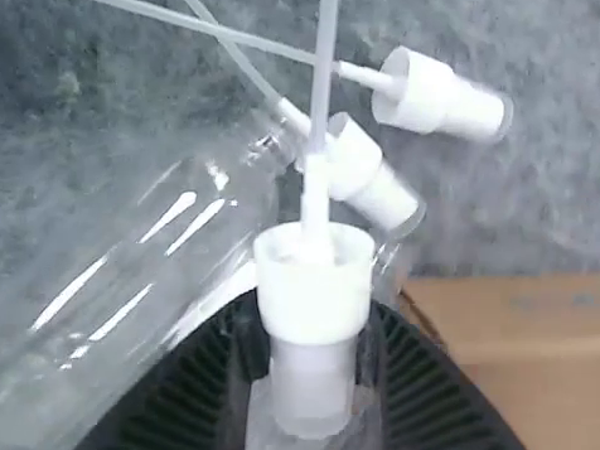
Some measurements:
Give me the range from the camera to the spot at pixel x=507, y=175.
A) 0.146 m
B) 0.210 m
B
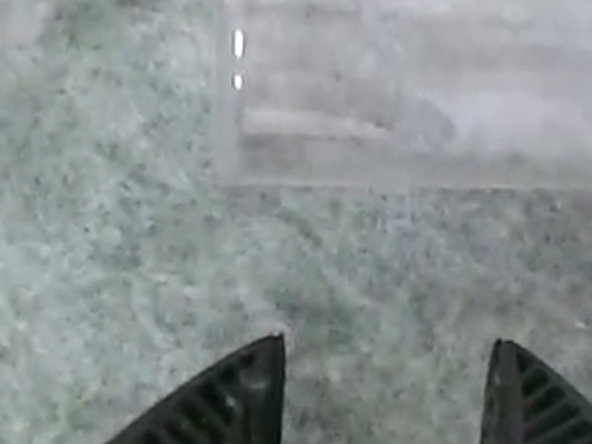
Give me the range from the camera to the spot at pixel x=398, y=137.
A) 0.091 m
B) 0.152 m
B
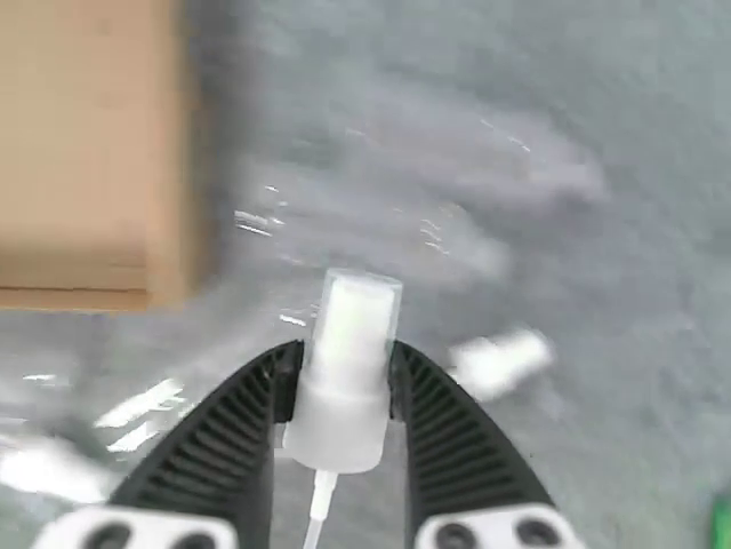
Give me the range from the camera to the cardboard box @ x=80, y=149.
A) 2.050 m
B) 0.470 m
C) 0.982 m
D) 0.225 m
D
